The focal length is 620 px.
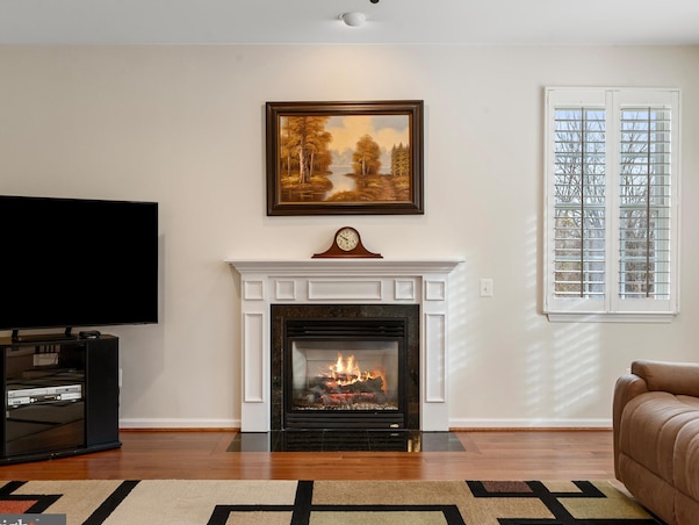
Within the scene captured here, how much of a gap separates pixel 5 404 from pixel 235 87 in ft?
8.20

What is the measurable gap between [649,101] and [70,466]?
4.44m

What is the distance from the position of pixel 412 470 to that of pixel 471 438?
83 cm

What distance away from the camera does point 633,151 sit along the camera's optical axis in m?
4.37

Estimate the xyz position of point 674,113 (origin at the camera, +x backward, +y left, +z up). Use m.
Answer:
(-4.37, -2.27, 1.04)

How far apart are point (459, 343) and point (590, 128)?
1.77m

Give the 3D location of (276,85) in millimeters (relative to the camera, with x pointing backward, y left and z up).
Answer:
(-4386, 512, 1248)

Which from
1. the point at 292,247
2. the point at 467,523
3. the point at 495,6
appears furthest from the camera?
the point at 292,247

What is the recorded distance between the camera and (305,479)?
331 cm

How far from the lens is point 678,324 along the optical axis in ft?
14.4

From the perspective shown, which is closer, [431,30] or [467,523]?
[467,523]

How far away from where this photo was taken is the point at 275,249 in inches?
173

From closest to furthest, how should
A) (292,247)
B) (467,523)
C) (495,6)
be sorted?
1. (467,523)
2. (495,6)
3. (292,247)

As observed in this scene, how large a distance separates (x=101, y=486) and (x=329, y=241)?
2.11m

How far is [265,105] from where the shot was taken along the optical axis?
4369 mm

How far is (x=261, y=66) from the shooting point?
438 centimetres

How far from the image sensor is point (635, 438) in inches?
111

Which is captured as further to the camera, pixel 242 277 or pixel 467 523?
pixel 242 277

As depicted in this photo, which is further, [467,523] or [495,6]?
[495,6]

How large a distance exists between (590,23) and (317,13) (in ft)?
5.75

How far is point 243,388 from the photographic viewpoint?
4310 millimetres

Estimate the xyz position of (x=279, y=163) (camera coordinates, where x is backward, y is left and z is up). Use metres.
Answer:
(-4.37, 0.49, 0.70)

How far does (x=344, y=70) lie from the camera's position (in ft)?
14.4
